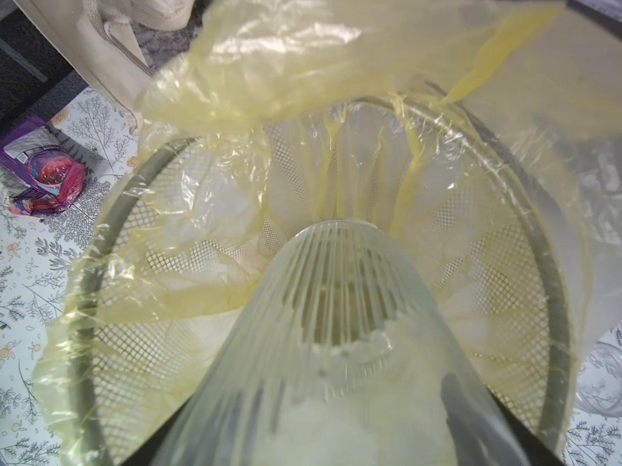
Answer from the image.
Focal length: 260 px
* **the short jar at (606,387) distance to camera:** 32.5 cm
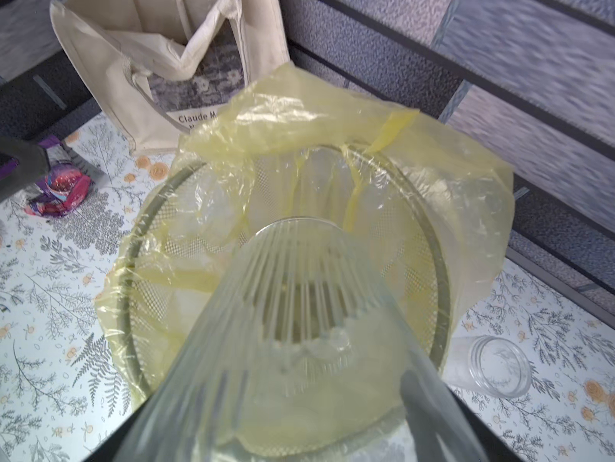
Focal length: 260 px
* **the cream canvas tote bag at (147,59) distance to camera:** 35.2 cm
